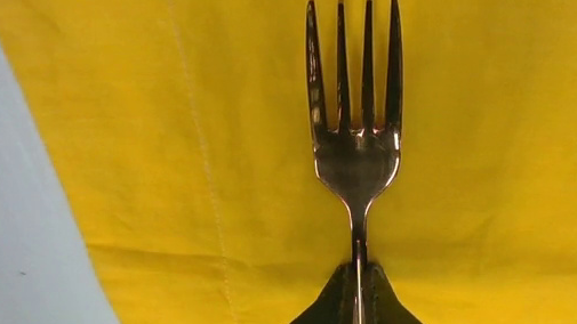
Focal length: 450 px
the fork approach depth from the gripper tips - 0.6 centimetres
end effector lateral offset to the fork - 0.1 centimetres left
